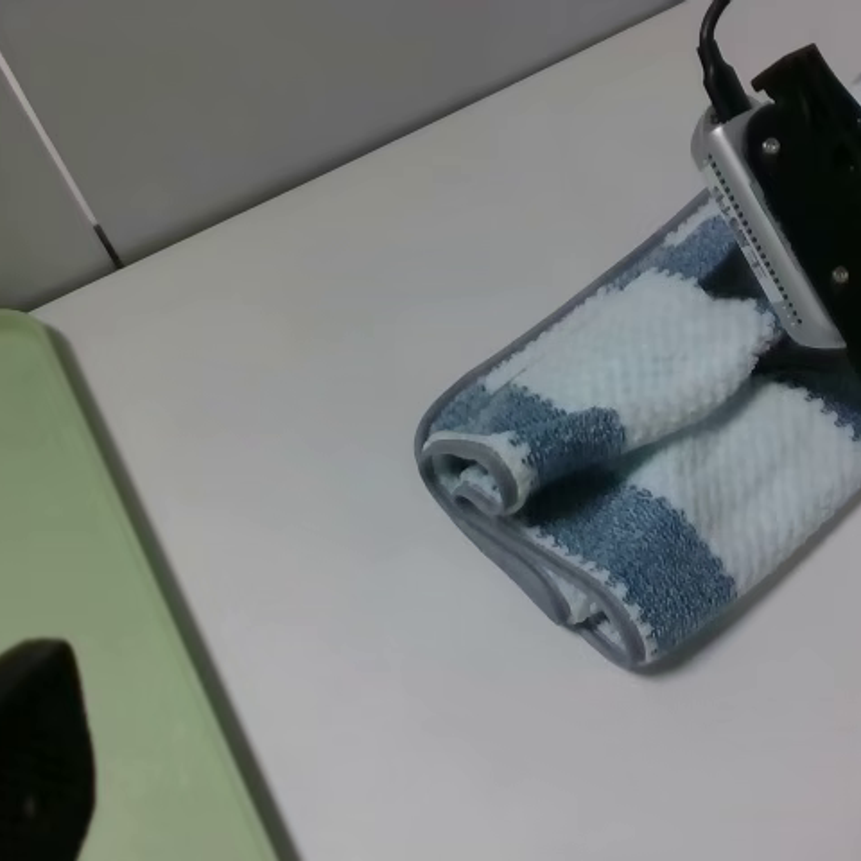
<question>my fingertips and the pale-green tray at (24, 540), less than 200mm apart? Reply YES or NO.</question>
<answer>NO</answer>
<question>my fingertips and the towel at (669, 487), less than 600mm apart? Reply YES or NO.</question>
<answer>YES</answer>
